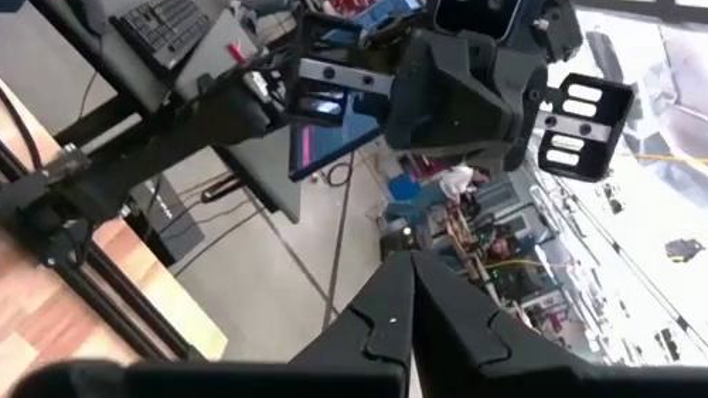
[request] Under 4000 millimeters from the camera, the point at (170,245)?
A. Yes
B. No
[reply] A.
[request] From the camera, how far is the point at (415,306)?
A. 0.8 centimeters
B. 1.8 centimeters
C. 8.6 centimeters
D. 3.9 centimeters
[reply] C.
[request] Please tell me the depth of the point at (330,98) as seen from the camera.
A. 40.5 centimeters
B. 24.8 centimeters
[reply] B.
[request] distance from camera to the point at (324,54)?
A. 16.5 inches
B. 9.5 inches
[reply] B.
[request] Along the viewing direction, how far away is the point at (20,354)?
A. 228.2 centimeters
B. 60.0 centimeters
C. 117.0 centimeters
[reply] B.
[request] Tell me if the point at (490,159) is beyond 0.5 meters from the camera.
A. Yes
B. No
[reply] B.
